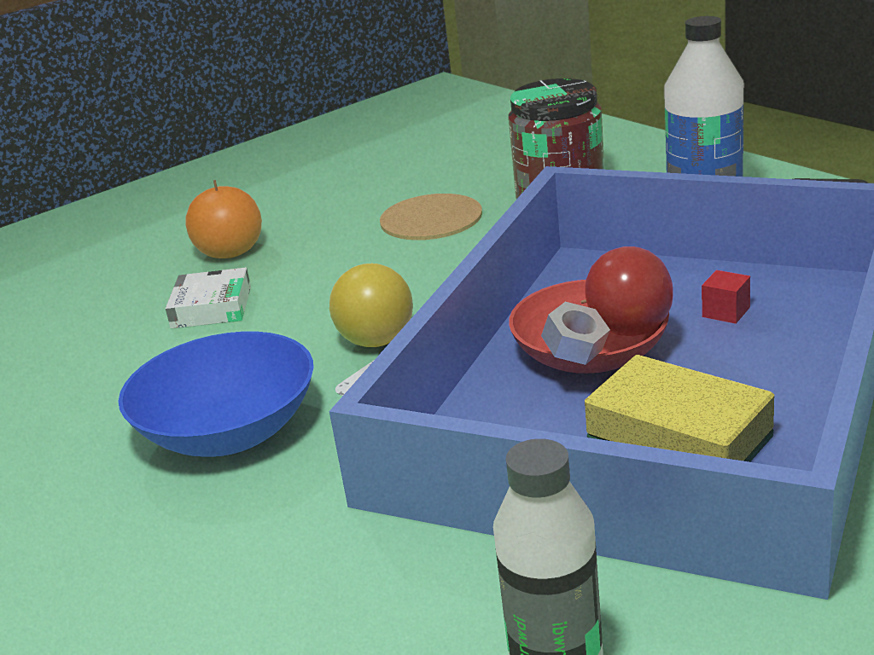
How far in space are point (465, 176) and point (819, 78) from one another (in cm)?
210.4

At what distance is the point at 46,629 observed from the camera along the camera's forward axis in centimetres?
69.9

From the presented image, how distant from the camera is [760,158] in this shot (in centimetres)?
119.2

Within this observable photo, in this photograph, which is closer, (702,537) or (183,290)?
(702,537)

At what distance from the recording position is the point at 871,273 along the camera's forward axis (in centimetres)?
80.2

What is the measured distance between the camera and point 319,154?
135.4 centimetres

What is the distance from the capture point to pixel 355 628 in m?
0.668

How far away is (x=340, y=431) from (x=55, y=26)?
28.30 inches

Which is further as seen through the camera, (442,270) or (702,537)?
(442,270)

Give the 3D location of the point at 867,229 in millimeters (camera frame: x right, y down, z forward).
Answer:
(342, -78, 934)

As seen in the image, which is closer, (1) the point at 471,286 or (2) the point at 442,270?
(1) the point at 471,286

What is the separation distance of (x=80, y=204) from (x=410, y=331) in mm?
641

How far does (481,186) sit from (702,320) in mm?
366

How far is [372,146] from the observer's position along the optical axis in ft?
4.454

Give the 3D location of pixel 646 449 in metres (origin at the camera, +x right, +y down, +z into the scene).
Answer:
(0.117, 0.068, 0.657)

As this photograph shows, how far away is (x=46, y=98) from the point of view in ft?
4.128

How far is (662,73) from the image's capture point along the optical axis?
3586 mm
